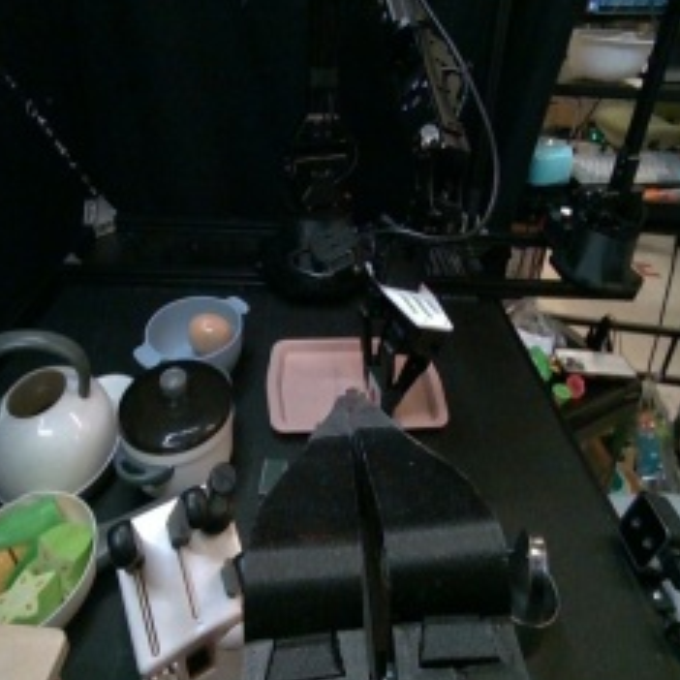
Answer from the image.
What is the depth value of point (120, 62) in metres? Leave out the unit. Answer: 0.855
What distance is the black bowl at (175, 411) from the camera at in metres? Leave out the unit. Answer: 0.474
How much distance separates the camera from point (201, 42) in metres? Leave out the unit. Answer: 0.839
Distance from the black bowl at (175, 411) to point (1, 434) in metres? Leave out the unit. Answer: 0.167
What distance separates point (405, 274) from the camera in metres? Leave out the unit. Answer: 0.487
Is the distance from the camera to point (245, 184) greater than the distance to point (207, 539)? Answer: Yes.
